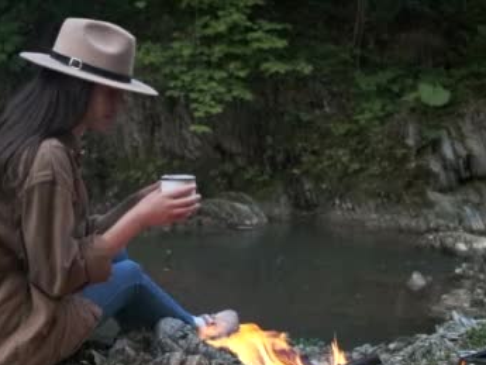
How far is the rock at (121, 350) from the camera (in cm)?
351.4
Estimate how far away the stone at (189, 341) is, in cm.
361.1
